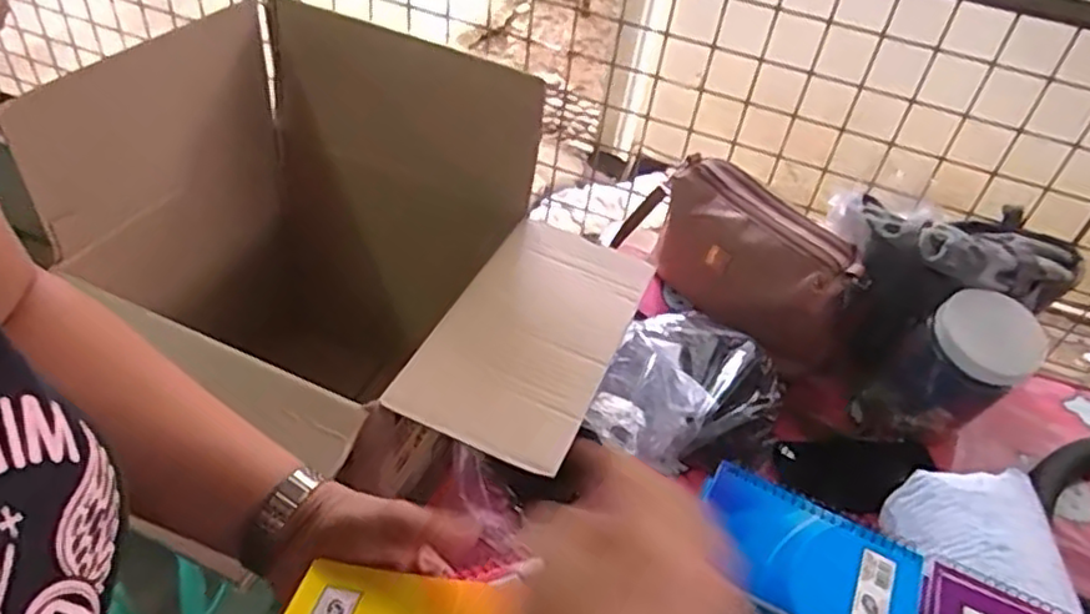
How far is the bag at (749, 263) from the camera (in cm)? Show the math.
Endpoints: (636, 209), (835, 346)
Real size ≈ 27.3 cm
Size in pixels = √((835 − 636)² + (346 − 209)²) = 242 px
Focal length ≈ 760 px
Distance = focal length × real size / size in pixels = 760 × 27.3 / 242 = 85.7 cm
